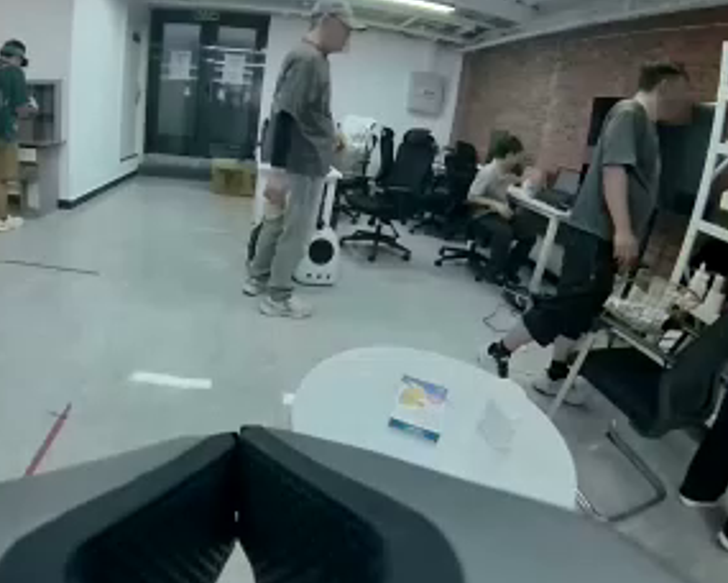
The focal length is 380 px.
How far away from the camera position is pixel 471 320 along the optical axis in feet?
8.49

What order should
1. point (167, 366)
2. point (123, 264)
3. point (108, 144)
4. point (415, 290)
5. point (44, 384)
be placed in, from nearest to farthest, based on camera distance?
point (44, 384) → point (167, 366) → point (123, 264) → point (415, 290) → point (108, 144)

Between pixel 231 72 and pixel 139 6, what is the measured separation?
151.0cm

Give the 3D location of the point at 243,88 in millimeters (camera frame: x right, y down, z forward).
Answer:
(-1521, -2773, 4627)

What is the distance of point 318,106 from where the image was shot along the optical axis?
1652 millimetres

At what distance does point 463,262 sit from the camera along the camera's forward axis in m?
3.68

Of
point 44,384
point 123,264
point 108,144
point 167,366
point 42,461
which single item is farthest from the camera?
point 108,144

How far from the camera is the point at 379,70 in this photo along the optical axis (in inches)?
191.43

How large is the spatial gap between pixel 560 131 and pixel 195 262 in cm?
352.3

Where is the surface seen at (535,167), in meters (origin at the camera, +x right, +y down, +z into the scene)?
(1.807, -1.218, 3.926)

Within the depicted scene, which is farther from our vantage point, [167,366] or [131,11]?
[131,11]

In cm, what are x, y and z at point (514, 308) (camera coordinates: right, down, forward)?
(110.7, 13.0, 291.9)

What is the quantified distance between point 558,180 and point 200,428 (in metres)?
3.29

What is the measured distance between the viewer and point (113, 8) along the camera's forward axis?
2811 mm

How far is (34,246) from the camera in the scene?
6.684ft

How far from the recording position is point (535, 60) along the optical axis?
3.77 meters

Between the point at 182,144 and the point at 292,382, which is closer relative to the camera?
the point at 292,382

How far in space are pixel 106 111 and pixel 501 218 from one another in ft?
13.26

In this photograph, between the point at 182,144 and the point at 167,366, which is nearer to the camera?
the point at 167,366

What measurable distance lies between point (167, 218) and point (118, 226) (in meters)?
0.48

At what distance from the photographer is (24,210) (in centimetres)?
250.0

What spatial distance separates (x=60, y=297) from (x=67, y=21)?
100.60 inches

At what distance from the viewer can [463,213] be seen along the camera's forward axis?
11.112ft
